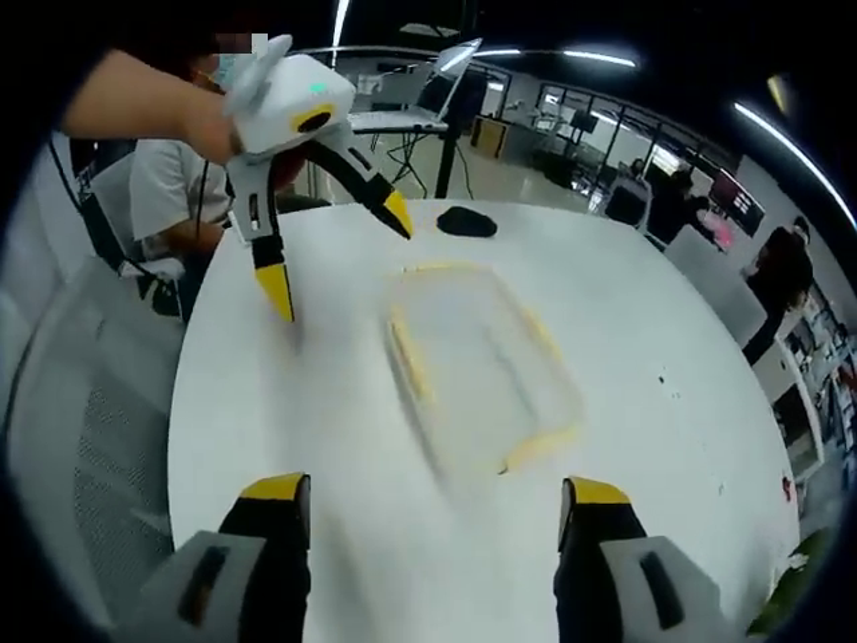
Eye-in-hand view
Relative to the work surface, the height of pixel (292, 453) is 0 cm.
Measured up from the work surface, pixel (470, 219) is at 2 cm.
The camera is 22 cm above the work surface.
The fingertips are 9 cm off the work surface.
